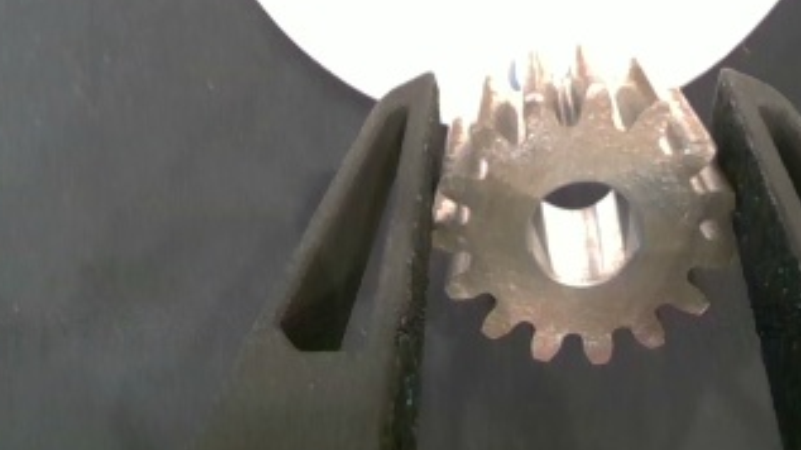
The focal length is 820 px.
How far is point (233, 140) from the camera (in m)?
0.194
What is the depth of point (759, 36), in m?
0.185
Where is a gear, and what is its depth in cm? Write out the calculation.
Position in the image: (579, 266)
Endpoints: (583, 59), (583, 350)
Span in the image = 350 - 59 = 291 px
Physical span ≈ 4.1 cm
Distance from the camera = focal length · physical span / span in the image = 820 · 4.1 / 291 = 11.6 cm
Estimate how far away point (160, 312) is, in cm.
20.4
